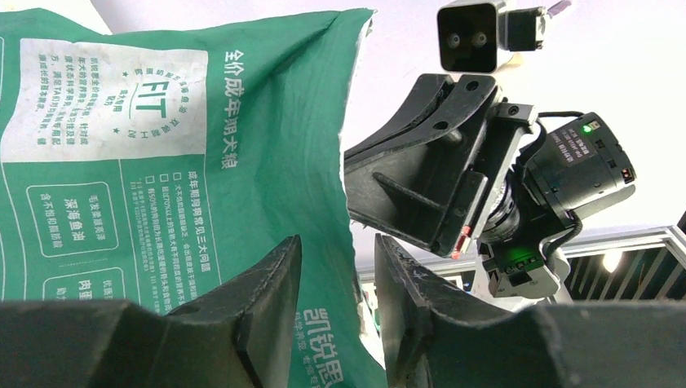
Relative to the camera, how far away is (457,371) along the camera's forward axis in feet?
0.171

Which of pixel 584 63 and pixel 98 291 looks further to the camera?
pixel 584 63

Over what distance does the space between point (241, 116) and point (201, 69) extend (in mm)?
25

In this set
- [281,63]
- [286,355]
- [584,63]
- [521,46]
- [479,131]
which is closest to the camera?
[286,355]

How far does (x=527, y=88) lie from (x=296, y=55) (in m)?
0.533

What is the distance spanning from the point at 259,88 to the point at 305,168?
4.5cm

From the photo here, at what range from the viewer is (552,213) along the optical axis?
275 millimetres

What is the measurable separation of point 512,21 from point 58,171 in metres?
0.239

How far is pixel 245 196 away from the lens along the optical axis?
0.173 metres

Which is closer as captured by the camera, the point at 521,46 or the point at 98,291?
the point at 98,291

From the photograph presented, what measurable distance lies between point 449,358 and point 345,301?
0.334ft

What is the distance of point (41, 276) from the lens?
138 mm

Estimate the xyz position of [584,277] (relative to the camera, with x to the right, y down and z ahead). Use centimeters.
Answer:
(277.5, 96.1, 395.3)

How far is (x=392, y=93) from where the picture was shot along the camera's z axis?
0.582 metres

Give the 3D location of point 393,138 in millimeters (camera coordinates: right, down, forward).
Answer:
(27, -29, 184)

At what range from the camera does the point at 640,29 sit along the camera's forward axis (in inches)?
20.15

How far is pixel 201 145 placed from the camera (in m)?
0.157

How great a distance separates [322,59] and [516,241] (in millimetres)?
226

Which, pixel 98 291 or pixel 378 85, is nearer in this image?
pixel 98 291

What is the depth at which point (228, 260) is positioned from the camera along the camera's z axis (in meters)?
0.169

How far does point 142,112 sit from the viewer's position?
14.1 centimetres

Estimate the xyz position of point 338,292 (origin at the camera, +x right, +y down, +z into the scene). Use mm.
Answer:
(-2, 43, 152)

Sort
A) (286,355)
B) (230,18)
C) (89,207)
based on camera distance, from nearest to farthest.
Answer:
(286,355) < (89,207) < (230,18)
